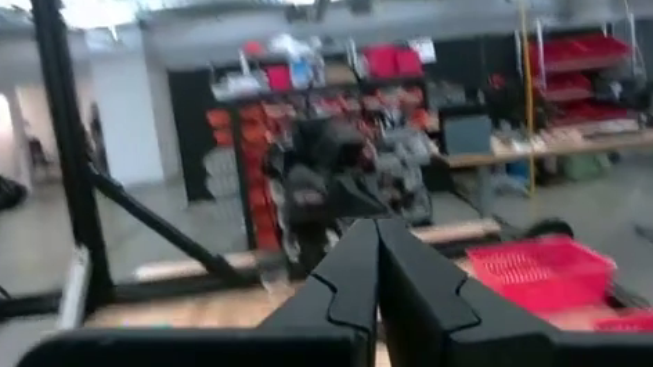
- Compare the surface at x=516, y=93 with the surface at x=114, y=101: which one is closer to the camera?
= surface at x=516, y=93
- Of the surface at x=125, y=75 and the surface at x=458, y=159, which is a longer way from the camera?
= surface at x=125, y=75
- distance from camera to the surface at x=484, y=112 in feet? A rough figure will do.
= 7
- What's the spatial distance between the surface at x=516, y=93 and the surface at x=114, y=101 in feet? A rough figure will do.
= 12
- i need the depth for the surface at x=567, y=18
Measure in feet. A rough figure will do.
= 13
